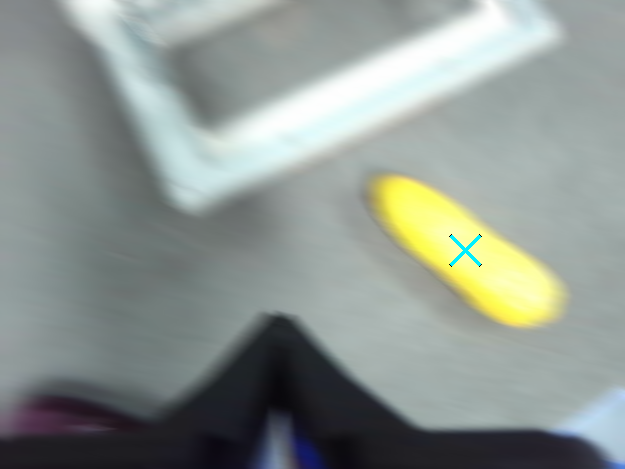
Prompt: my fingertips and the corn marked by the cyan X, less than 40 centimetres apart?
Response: yep

